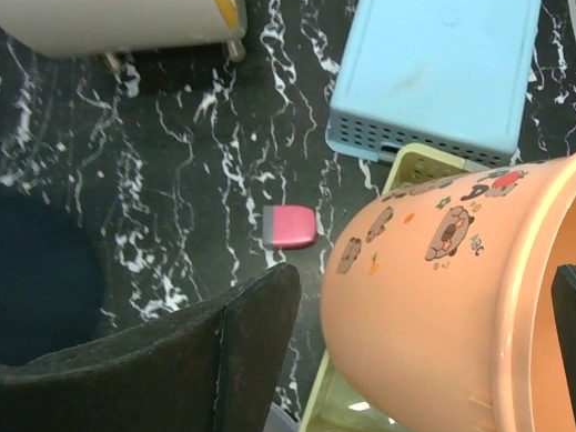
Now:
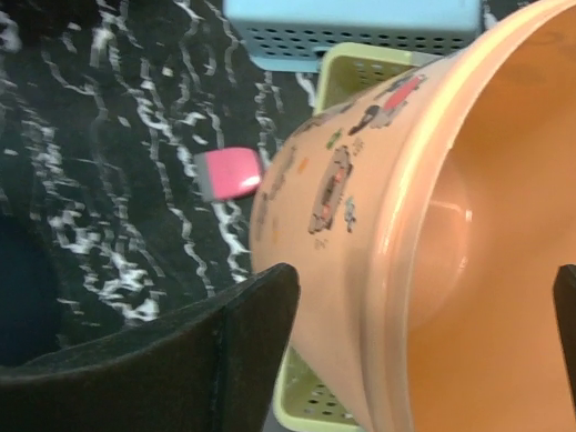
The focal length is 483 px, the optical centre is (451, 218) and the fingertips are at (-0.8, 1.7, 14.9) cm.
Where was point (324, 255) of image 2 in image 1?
[445, 274]
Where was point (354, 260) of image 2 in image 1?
[483, 276]
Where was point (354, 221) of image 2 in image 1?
[483, 249]
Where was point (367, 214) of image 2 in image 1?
[497, 246]
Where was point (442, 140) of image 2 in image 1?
[559, 210]
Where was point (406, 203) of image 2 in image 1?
[536, 243]
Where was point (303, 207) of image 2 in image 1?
[416, 243]
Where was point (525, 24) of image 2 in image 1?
out of view
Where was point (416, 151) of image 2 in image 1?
[542, 212]
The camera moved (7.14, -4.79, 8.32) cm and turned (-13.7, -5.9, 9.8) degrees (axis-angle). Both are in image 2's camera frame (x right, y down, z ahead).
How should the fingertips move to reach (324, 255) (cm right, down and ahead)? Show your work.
Match in image 1: (445, 274)
Lens distortion: small
With the camera's turn undone = (445, 274) rotated by (13.7, 5.9, -9.8) degrees = (495, 154)
Parallax in x = 495 - 324 = 171 px
Pixels from centre = 495 - 451 = 44 px
Depth = (focal length * move right - pixels from centre * move ahead) / parallax = (483 * 7.14 - 44 * 8.32) / 171 = (3448.62 - 366.08) / 171 = 3082.54 / 171 = 18.0 cm
Right of the camera = (x - centre x) * depth / focal length = (324 - 451) * 18.0 / 483 = -4.7 cm
Down from the camera = (y - centre y) * depth / focal length = (255 - 218) * 18.0 / 483 = 1.4 cm
From the fingertips = (right, down, depth) - fingertips = (-4.7, 1.4, 18.0) - (-0.8, 1.7, 14.9) = (-3.9, -0.3, 3.1) cm
Would closing now pinch that exact spot? no
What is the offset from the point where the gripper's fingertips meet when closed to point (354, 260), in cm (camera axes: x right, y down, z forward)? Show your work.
Match in image 1: (483, 276)
Lens distortion: small
With the camera's turn undone = (483, 276) rotated by (13.7, 5.9, -9.8) degrees = (533, 150)
Parallax in x = 533 - 354 = 179 px
Pixels from centre = 533 - 451 = 82 px
Depth = (focal length * move right - pixels from centre * move ahead) / parallax = (483 * 7.14 - 82 * 8.32) / 179 = (3448.62 - 682.24) / 179 = 2766.38 / 179 = 15.5 cm
Right of the camera = (x - centre x) * depth / focal length = (354 - 451) * 15.5 / 483 = -3.1 cm
Down from the camera = (y - centre y) * depth / focal length = (260 - 218) * 15.5 / 483 = 1.3 cm
From the fingertips = (right, down, depth) - fingertips = (-3.1, 1.3, 15.5) - (-0.8, 1.7, 14.9) = (-2.3, -0.4, 0.6) cm
Would closing now pinch that exact spot? maybe
